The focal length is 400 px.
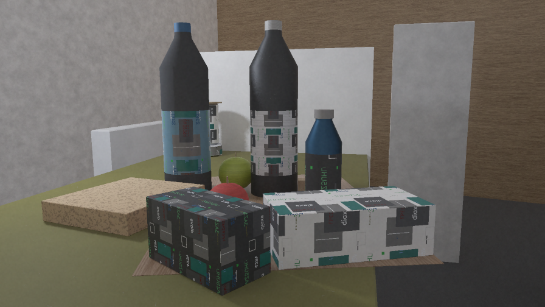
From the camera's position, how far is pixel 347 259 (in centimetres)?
43.8

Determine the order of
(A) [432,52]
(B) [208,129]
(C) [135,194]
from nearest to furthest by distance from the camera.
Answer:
(C) [135,194], (B) [208,129], (A) [432,52]

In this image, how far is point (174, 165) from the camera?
2.376 ft

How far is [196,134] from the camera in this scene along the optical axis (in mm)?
721

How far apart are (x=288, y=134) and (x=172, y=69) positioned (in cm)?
23.2

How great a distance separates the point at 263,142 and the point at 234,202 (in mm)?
294

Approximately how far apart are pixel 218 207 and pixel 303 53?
896 millimetres

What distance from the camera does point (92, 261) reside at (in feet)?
1.480

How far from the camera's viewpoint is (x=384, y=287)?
6.096 feet

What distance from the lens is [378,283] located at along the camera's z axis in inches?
74.57

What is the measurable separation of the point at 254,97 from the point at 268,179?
0.479ft

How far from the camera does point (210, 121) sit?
1175 mm

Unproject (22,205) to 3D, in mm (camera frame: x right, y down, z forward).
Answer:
(-425, 88, 679)

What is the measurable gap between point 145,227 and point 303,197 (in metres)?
0.230

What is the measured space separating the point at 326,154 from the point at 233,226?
25.2cm

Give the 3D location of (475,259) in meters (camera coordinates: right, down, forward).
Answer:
(1.097, 0.572, 2.155)

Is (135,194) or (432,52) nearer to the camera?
(135,194)

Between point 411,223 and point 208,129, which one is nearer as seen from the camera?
point 411,223

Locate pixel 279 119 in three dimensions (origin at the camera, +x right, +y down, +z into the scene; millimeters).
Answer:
(12, -59, 694)

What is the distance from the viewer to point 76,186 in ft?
2.674

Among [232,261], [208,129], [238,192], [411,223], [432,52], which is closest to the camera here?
[232,261]

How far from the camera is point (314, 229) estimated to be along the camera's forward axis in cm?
42.5

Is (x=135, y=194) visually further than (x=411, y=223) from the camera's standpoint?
Yes
